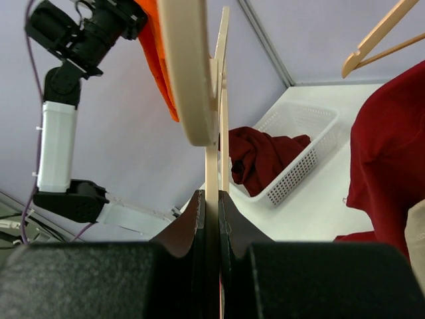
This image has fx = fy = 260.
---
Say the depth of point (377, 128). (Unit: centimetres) 23.0
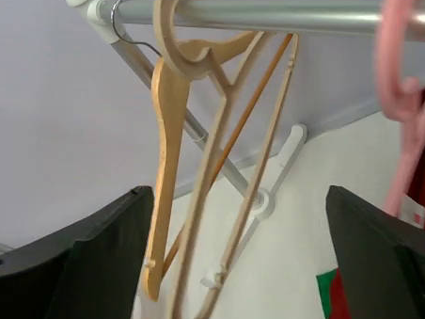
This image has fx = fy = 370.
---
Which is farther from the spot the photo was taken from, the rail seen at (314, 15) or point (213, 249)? point (213, 249)
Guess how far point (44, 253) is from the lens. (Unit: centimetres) 8.6
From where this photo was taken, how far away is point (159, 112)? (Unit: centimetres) 36.5
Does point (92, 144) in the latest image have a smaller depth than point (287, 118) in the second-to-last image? yep
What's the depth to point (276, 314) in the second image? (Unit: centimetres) 59.5
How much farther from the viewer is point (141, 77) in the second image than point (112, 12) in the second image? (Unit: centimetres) 8.7
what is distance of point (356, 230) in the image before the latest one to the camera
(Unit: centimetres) 54.4
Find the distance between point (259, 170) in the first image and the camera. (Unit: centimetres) 72.9
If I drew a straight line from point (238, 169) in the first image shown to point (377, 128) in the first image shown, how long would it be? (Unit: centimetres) 58.3
